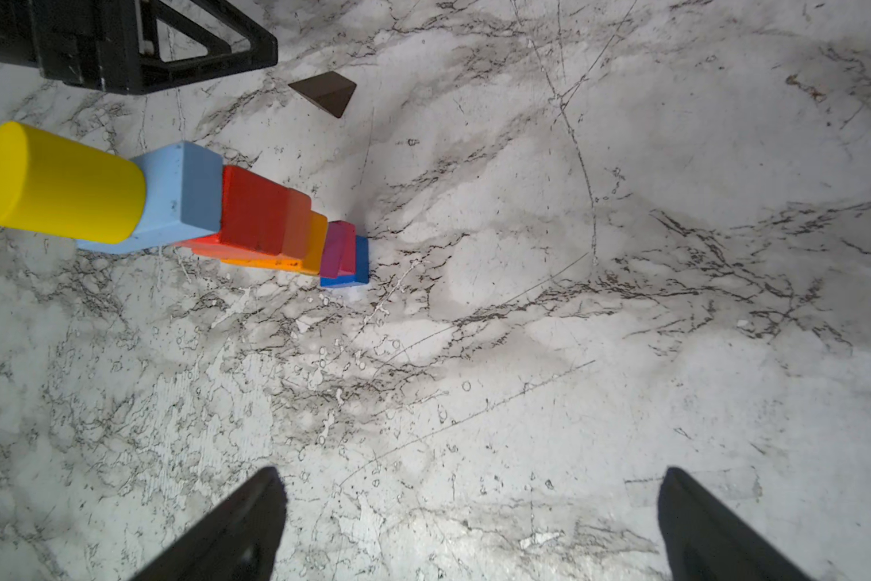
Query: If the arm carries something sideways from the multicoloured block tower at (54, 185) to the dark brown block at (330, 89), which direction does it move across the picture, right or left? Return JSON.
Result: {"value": "right"}
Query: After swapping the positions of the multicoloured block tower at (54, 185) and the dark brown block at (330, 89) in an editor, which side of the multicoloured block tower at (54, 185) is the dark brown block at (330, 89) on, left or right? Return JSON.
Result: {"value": "left"}
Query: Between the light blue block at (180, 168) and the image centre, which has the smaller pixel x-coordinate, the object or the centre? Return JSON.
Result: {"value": "the object"}
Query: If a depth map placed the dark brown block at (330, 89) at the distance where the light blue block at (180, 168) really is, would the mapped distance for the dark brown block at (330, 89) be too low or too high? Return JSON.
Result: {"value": "too low"}
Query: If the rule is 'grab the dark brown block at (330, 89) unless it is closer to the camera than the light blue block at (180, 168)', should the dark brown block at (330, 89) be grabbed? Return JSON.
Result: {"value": "yes"}
